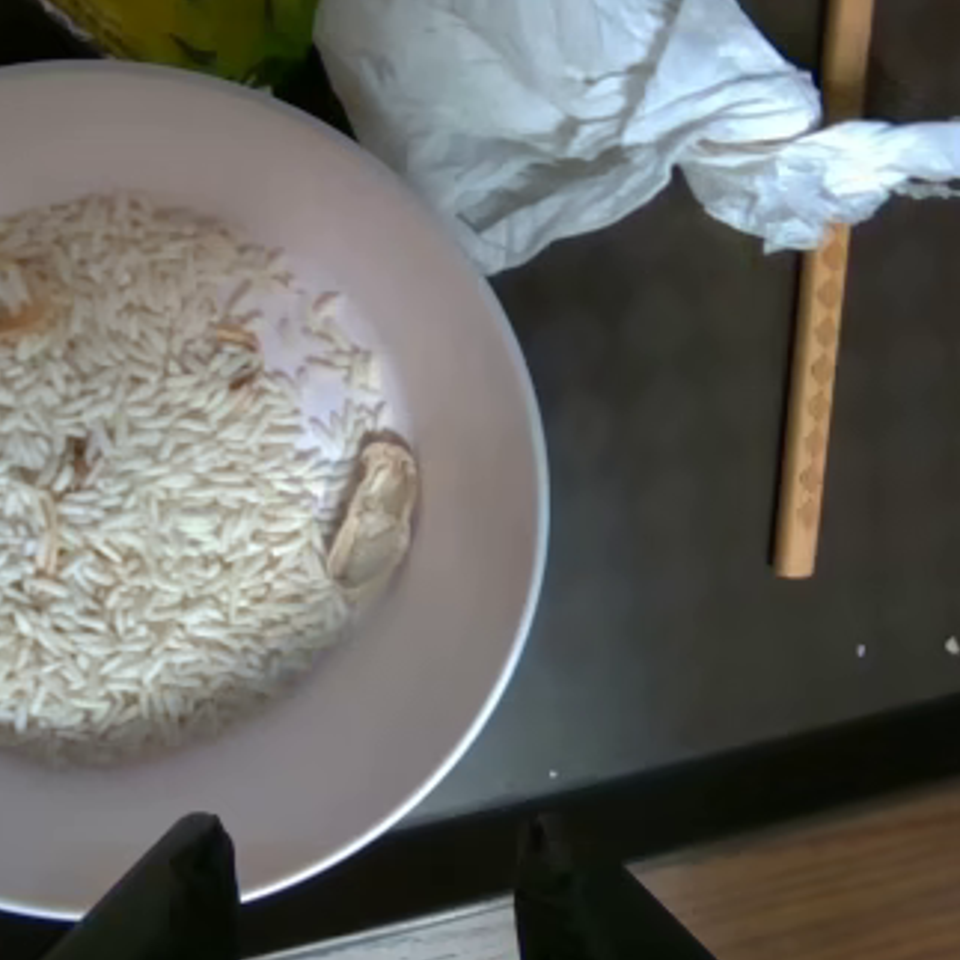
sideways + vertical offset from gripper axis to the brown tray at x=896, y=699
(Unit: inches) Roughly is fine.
5 in right / 2 in down
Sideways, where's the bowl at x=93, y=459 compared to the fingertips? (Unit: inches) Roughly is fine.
2 in left
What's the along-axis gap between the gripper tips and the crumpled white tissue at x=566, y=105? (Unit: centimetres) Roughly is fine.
around 10 cm
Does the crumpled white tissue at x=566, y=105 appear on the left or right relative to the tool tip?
right
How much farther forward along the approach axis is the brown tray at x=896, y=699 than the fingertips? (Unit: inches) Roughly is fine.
around 4 in
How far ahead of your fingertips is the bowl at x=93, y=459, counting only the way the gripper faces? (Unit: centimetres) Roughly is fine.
around 8 cm
